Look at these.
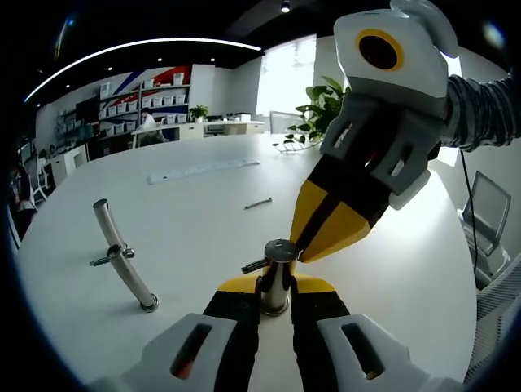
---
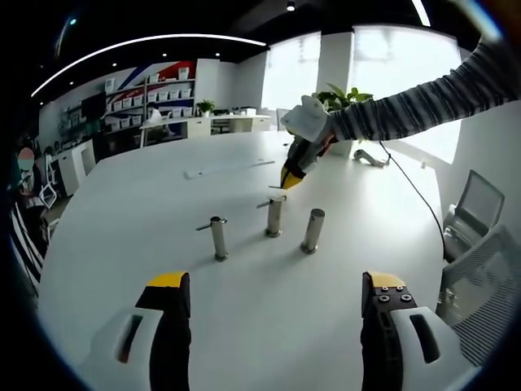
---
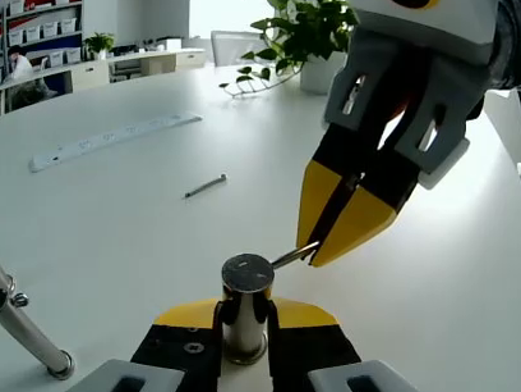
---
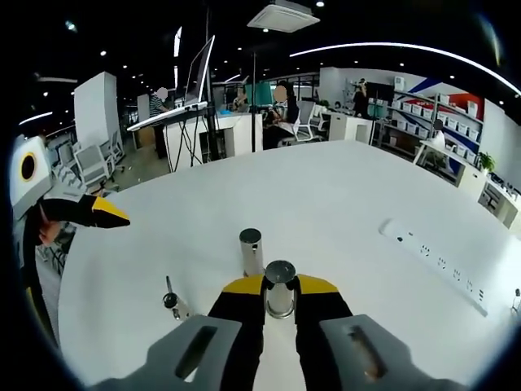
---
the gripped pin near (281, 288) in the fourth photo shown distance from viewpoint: 10.5cm
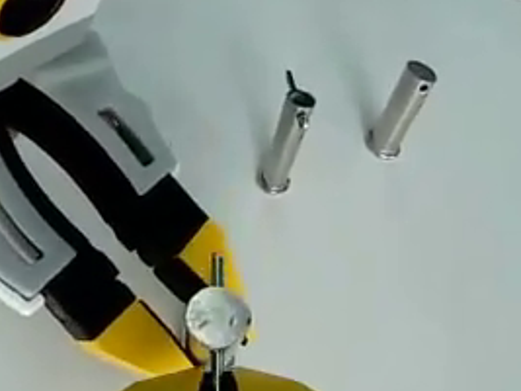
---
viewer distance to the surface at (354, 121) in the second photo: 26.1cm
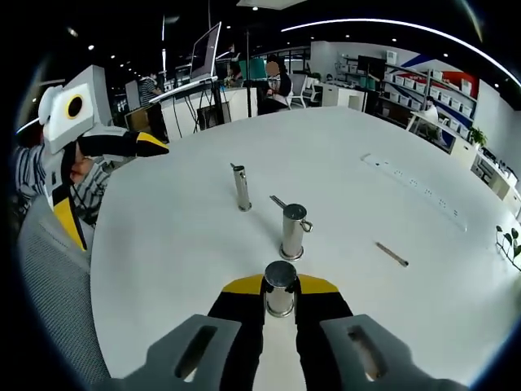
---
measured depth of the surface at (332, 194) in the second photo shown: 41.1cm
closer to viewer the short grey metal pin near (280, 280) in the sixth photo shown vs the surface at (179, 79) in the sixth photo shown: The short grey metal pin near (280, 280) in the sixth photo shown
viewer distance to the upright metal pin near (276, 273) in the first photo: 9.2cm
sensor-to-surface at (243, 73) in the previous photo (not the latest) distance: 28.6cm
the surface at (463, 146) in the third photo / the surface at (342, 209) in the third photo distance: 6.9cm
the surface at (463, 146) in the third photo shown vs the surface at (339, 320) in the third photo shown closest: The surface at (463, 146) in the third photo shown
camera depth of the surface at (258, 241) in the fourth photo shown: 14.6cm
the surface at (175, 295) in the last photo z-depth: 13.9cm
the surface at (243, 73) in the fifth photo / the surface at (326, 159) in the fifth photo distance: 9.0cm
